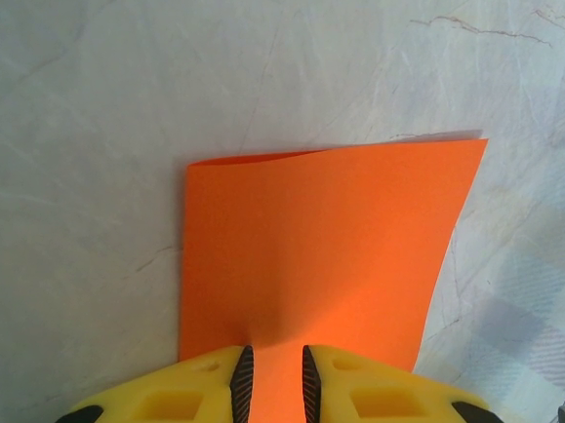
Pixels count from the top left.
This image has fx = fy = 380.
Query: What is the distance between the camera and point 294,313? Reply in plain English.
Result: Approximately 96mm.
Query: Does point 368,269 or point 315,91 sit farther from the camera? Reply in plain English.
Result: Point 368,269 is the more distant one.
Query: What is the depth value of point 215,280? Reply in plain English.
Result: That's 77mm.
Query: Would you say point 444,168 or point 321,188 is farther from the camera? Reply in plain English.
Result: Point 444,168 is more distant.
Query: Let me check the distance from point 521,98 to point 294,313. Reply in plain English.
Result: Looks like 103mm.
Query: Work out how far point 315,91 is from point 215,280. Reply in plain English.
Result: 42mm
